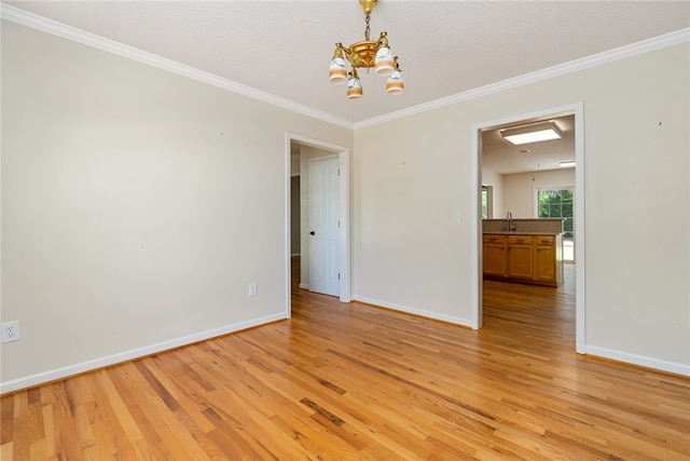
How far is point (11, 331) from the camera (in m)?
2.024
